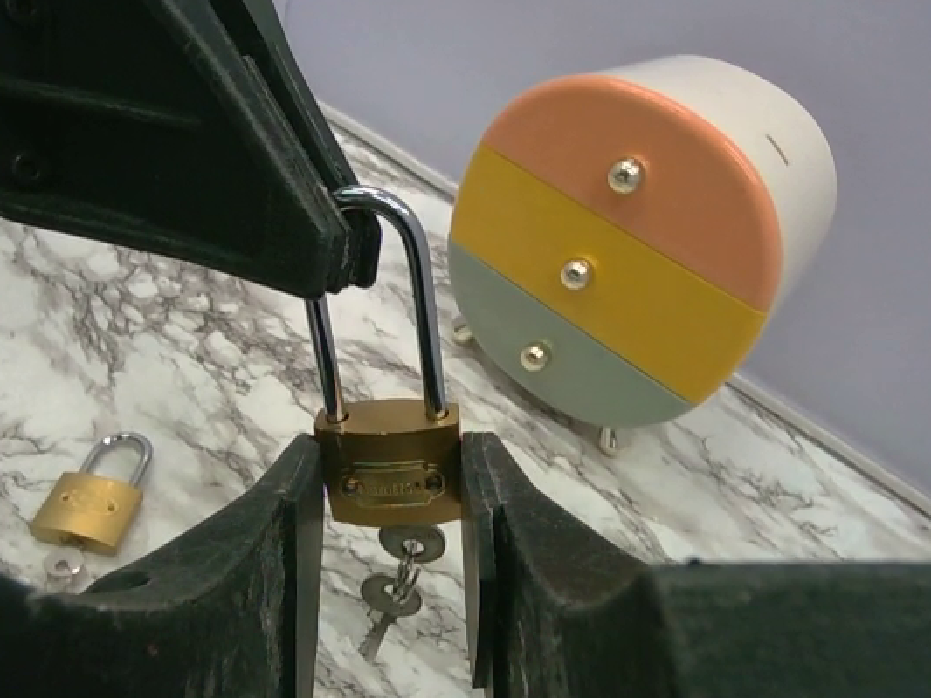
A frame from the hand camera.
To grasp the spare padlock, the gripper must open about 50 mm.
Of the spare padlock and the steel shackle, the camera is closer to the steel shackle.
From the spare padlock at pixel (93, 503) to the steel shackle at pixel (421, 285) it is 333 mm.
